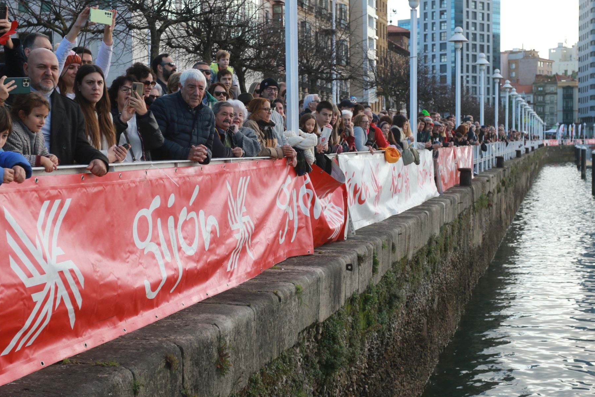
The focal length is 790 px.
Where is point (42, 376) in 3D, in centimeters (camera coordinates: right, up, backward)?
(-103, -71, -319)

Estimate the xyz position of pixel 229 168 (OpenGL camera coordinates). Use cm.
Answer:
(-44, 19, -511)

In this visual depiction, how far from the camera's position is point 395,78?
43.7 m

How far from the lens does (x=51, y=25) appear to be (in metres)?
14.0

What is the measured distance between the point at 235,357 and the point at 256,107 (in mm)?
3117

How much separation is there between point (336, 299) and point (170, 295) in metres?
2.02

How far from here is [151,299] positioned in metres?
4.08

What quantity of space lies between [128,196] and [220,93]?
3.81m

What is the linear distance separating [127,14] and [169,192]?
13.0 m

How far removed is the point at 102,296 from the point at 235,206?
1.66 metres

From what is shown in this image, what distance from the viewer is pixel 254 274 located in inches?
214

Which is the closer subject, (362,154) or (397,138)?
(362,154)

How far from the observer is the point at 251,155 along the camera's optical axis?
246 inches

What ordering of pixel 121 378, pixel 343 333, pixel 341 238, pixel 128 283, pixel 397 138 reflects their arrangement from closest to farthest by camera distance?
pixel 121 378, pixel 128 283, pixel 343 333, pixel 341 238, pixel 397 138

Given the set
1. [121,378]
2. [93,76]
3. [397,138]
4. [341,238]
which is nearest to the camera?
[121,378]

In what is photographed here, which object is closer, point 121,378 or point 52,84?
point 121,378

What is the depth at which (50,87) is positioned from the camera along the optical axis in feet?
14.1

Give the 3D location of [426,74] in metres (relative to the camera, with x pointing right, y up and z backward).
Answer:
(8.79, 8.44, -53.83)

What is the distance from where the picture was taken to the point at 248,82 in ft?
95.9

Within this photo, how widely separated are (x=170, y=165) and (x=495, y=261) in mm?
15114

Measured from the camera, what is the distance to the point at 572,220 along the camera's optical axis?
26.5 metres

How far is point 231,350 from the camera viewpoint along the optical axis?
4.07 meters

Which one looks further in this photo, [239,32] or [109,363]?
[239,32]
